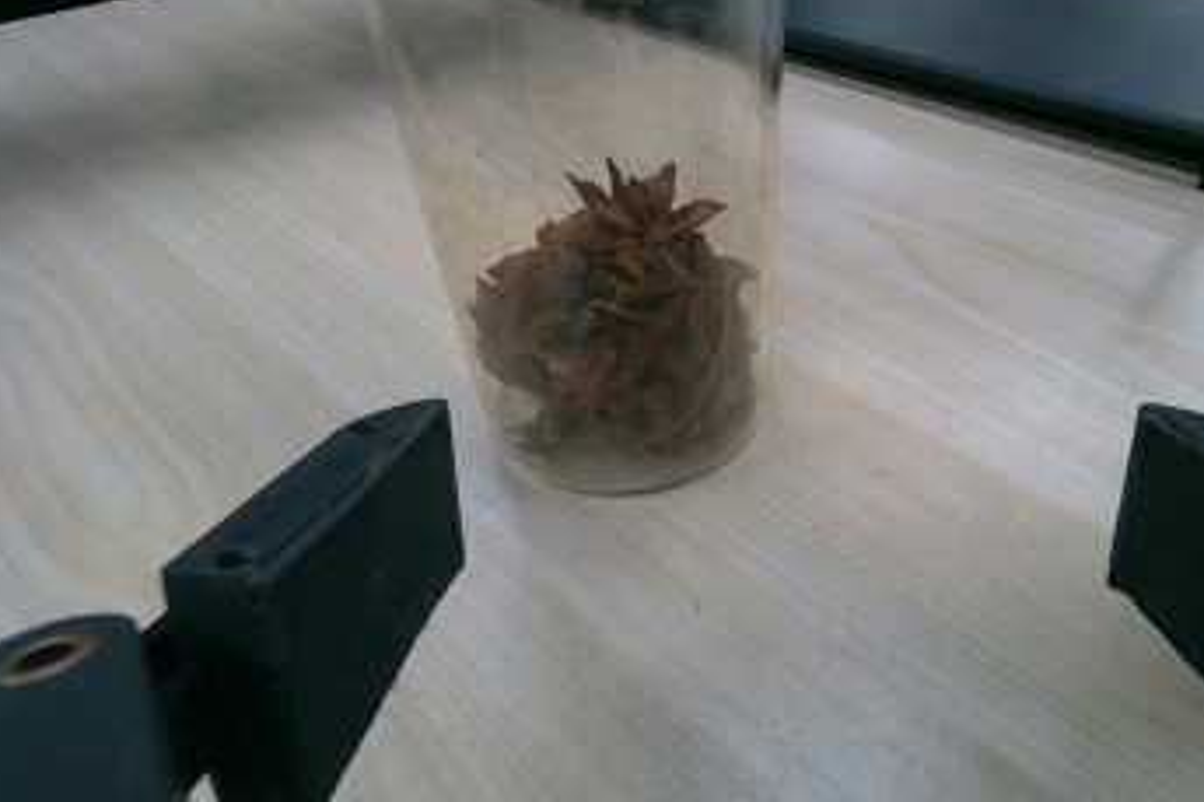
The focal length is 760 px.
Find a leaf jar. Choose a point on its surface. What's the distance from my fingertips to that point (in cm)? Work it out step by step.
Where the fingertips would meet: at (772, 440), depth ≈ 11.2 cm
Leaf jar: at (582, 75), depth ≈ 10.6 cm
Ahead = object depth − fingertip depth = 10.6 − 11.2 = -0.6 cm
Right of the fingertips ≈ -2.7 cm
Down from the fingertips ≈ -5.1 cm
Distance = √(ahead² + right² + down²) = √((-0.6)² + (-2.7)² + (-5.1)²) = 5.8 cm
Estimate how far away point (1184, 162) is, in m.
0.261
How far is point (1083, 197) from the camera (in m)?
0.249
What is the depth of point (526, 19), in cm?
10.0
